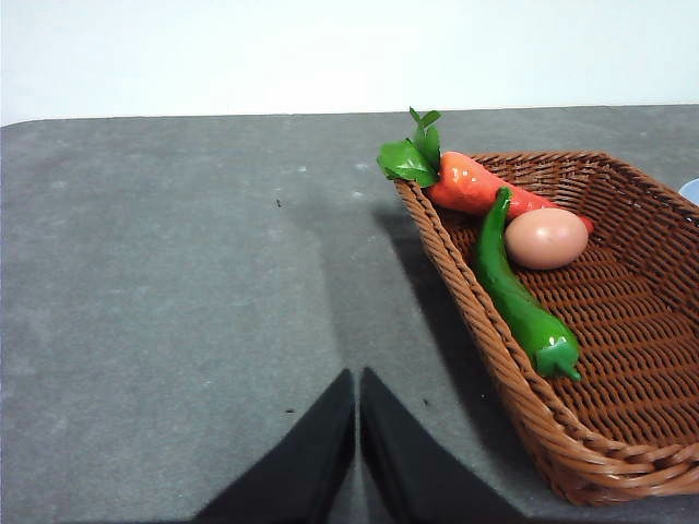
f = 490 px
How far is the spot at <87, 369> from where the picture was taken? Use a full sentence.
Seen from the camera, the spot at <87, 369> lies at a depth of 11.6 inches.
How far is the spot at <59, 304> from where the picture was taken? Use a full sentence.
Seen from the camera, the spot at <59, 304> lies at a depth of 13.6 inches.
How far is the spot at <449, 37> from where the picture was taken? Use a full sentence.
Seen from the camera, the spot at <449, 37> lies at a depth of 28.0 inches.
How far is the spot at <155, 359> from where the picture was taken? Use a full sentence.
Seen from the camera, the spot at <155, 359> lies at a depth of 11.9 inches.
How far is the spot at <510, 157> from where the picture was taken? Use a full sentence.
Seen from the camera, the spot at <510, 157> lies at a depth of 16.7 inches.
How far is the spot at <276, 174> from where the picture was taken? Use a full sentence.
Seen from the camera, the spot at <276, 174> lies at a depth of 21.5 inches.
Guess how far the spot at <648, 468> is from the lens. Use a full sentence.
The spot at <648, 468> appears at a camera distance of 6.7 inches.
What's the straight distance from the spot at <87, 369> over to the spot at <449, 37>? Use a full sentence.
The actual distance between the spot at <87, 369> and the spot at <449, 37> is close to 25.1 inches.
